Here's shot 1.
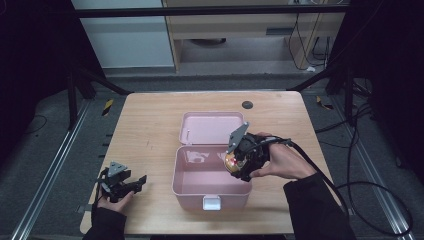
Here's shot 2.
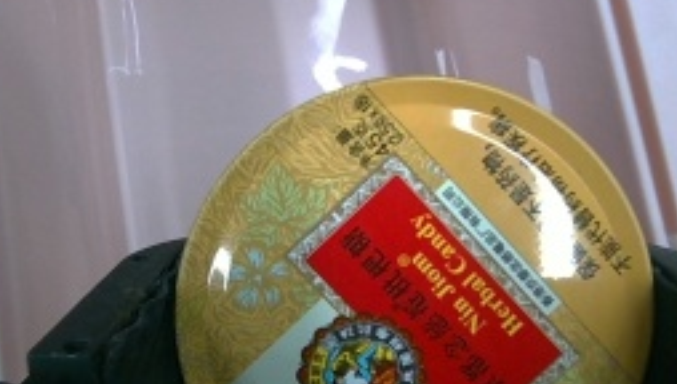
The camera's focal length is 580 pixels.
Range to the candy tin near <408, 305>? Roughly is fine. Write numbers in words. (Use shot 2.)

Eight centimetres

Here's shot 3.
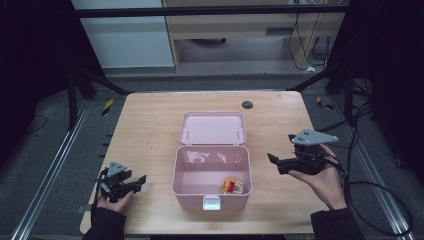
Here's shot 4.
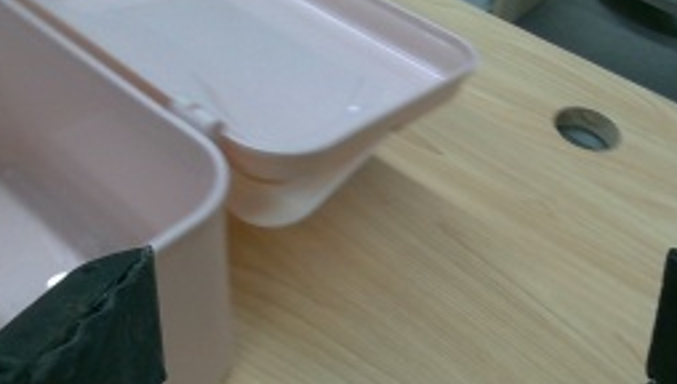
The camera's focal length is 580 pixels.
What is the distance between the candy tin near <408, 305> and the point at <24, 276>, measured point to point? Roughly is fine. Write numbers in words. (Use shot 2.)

Ten centimetres

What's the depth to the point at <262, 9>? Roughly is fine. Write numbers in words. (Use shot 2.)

Twenty-eight centimetres

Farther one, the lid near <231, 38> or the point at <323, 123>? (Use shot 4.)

The lid near <231, 38>

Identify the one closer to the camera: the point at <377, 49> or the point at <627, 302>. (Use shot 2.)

The point at <627, 302>

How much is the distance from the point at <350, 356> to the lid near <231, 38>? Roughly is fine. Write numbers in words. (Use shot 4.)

Eighteen centimetres

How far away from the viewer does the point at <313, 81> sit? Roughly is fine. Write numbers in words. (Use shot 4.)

Thirty centimetres

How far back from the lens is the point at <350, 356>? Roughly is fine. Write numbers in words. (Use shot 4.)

Twenty-nine centimetres

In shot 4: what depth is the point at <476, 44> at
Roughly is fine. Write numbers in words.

Fifty centimetres

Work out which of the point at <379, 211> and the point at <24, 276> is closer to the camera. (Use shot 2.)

The point at <379, 211>

